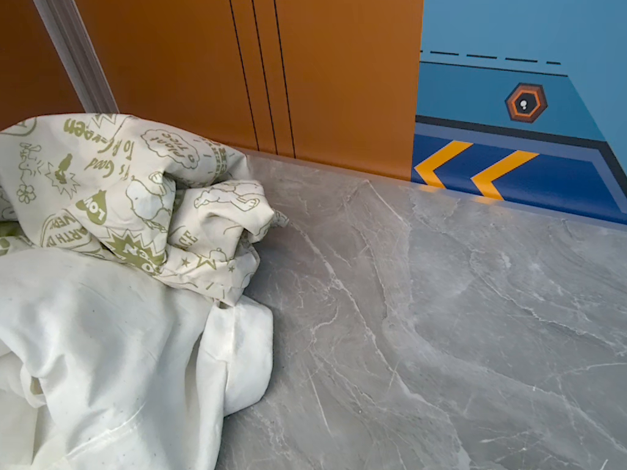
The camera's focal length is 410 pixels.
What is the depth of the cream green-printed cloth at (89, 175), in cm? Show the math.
Real size ≈ 10.7 cm
Edges: (68, 248), (107, 114)
Size in the image = √((107 - 68)² + (248 - 114)²) = 140 px
Depth = focal length · real size / size in the image = 410 · 10.7 / 140 = 31.3 cm
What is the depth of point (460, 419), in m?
0.348
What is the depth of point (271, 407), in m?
0.366
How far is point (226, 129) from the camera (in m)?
0.728
